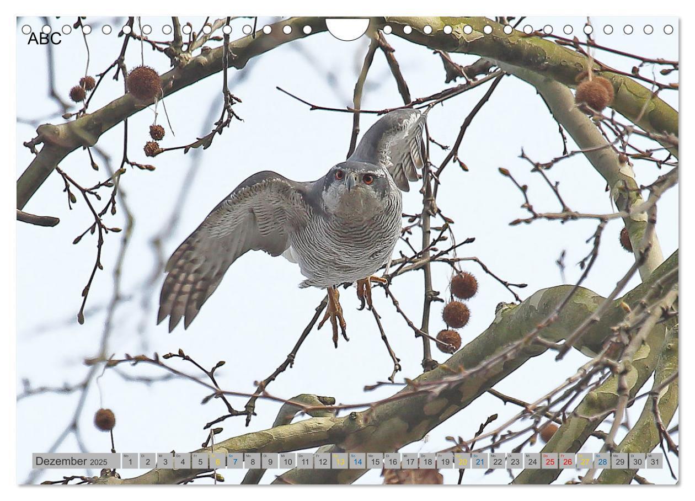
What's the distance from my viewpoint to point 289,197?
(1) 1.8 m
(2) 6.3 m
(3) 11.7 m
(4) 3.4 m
1
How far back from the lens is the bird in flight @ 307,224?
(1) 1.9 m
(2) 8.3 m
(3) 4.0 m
1
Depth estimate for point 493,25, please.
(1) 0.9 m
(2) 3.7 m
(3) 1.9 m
3
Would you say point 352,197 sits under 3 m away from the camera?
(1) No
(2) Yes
2
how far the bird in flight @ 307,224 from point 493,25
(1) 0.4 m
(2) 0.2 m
1
